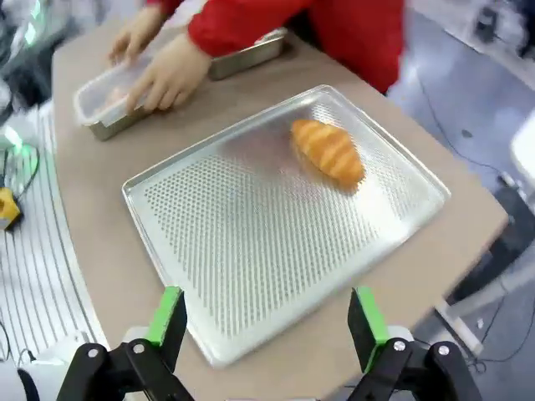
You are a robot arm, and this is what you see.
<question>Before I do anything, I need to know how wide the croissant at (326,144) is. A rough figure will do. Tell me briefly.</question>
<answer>Just about 0.07 m.</answer>
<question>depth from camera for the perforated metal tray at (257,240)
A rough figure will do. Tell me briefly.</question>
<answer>The perforated metal tray at (257,240) sits about 0.39 m away.</answer>
